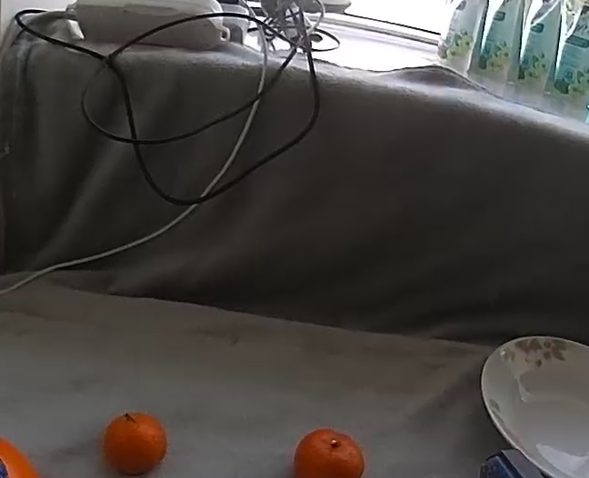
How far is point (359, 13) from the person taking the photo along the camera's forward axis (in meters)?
1.122

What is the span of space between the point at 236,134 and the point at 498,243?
0.777ft

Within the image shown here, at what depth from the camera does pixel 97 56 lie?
40.0cm

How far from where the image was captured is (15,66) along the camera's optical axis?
390 mm

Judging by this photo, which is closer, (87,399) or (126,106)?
(87,399)

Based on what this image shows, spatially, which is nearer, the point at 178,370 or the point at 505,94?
the point at 178,370

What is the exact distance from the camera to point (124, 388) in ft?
1.140

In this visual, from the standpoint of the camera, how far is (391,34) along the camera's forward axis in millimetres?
1097

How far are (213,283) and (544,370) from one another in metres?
0.286

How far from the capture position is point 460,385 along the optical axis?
0.404 m

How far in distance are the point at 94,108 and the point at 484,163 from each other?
308 mm

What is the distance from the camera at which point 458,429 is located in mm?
365

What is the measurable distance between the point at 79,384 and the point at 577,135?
43.5 centimetres

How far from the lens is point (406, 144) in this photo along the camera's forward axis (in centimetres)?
42.6

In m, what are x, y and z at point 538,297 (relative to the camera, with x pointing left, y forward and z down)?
(-0.226, 0.480, 0.050)

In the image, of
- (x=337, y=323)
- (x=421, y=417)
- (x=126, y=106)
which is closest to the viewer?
(x=421, y=417)

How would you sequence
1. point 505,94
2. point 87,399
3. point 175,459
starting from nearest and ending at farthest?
point 175,459
point 87,399
point 505,94

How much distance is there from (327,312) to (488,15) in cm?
54.7

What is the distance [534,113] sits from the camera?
1.491 feet

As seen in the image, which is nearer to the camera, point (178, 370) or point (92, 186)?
point (178, 370)

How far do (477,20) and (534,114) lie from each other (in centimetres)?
37.4

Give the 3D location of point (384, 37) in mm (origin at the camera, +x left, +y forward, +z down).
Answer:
(-187, 1082, -412)

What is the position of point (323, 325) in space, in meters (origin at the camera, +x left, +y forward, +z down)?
(-0.025, 0.483, 0.075)
